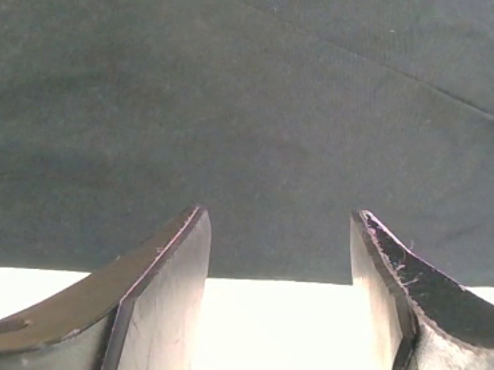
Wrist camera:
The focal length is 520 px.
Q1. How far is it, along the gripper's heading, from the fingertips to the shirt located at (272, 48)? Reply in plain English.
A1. It's 11 cm.

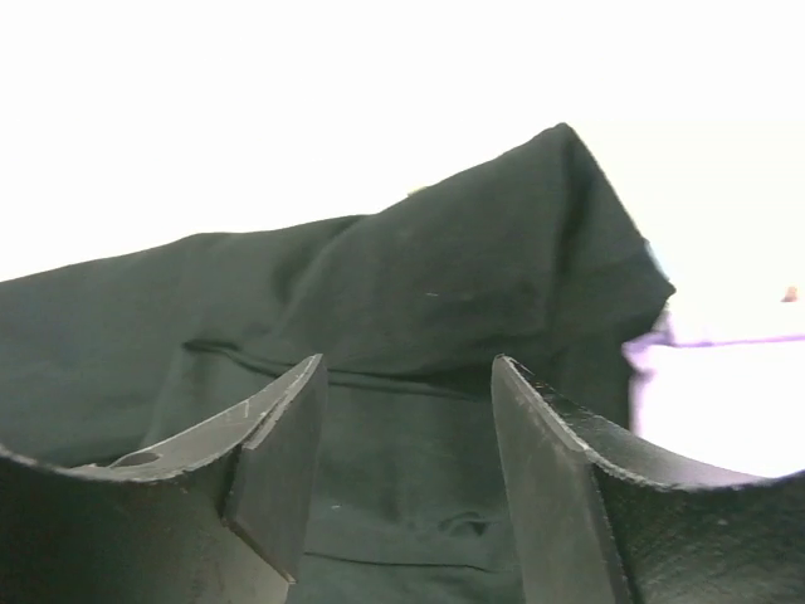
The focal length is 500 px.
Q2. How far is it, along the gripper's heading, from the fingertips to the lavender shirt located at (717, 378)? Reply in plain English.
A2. It's 1 cm.

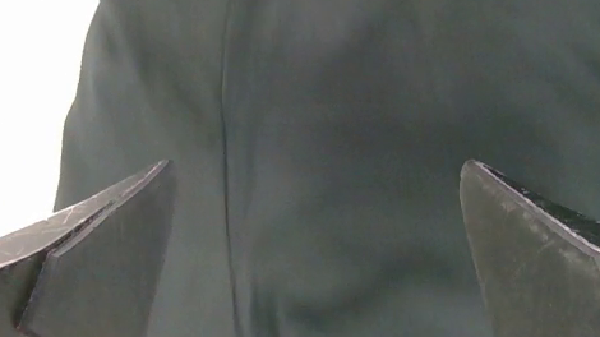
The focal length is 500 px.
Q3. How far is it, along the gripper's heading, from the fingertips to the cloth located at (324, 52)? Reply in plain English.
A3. It's 6 cm.

